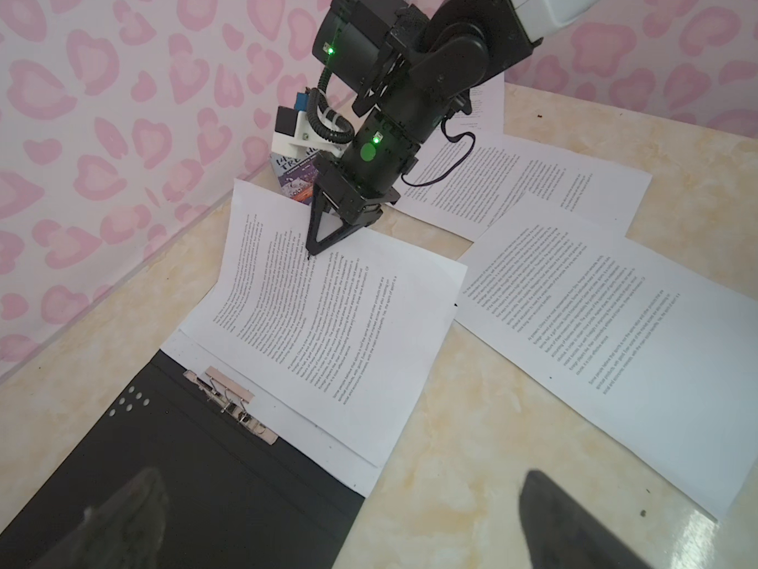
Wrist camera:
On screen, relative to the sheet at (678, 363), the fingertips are lower.
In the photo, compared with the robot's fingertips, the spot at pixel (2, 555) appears lower.
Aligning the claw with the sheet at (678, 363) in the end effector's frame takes 32.5 centimetres to the right and 13.5 centimetres down.
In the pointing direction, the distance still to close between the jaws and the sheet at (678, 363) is 21.4 centimetres.
